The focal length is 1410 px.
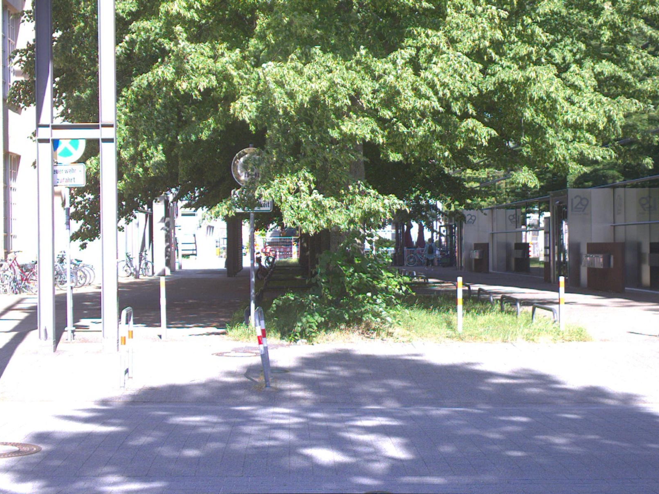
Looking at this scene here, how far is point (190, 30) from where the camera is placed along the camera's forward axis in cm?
1848

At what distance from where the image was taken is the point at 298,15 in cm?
1803

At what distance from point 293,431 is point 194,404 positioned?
108 inches

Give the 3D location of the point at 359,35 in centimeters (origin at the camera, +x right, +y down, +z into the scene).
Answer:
(38, -268, 1798)

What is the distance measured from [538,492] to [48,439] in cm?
419

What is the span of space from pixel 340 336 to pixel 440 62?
15.2ft

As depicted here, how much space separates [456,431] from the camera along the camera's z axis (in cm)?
1210

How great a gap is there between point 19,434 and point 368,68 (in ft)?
26.3

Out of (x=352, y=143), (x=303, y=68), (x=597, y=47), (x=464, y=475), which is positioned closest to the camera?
(x=464, y=475)

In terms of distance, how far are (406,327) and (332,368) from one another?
3897 mm

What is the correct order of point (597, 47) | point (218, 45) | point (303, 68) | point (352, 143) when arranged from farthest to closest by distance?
point (597, 47), point (352, 143), point (218, 45), point (303, 68)

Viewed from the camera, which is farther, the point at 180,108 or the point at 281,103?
the point at 180,108

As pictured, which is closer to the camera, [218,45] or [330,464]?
[330,464]

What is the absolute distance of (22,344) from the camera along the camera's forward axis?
2005 centimetres

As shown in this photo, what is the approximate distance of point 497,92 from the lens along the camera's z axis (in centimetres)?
2020

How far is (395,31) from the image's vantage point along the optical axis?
18.6 m

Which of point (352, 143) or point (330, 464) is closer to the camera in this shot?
point (330, 464)

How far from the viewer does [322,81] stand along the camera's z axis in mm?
17666

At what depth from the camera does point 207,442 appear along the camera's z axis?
1110cm

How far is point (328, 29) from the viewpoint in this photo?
1777cm

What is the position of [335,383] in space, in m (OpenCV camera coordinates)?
(0.06, 1.54, 15.95)

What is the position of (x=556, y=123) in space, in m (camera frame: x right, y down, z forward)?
(3.99, -2.16, 24.81)

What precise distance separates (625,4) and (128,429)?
46.9ft
